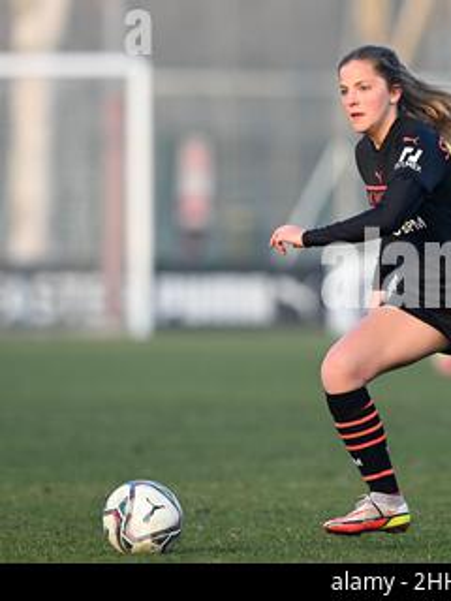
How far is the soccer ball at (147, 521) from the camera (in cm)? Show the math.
Opposite edges: (101, 517), (183, 517)
Physical size ≈ 32.3 cm
Size in pixels = 183 − 101 = 82 px
Focal length ≈ 3630 px
Depth = focal length × physical size ÷ size in pixels = 3630 × 32.3 ÷ 82 = 1429.9 cm
